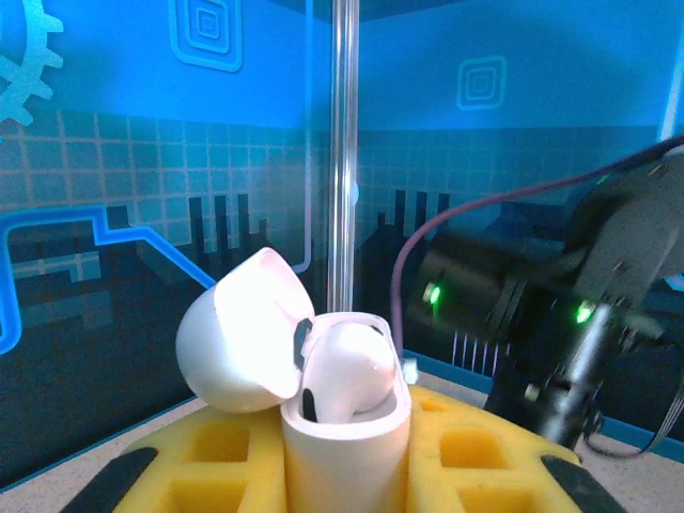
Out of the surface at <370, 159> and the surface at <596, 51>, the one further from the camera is the surface at <370, 159>.
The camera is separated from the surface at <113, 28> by 484 millimeters.
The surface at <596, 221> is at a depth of 216 millimeters.
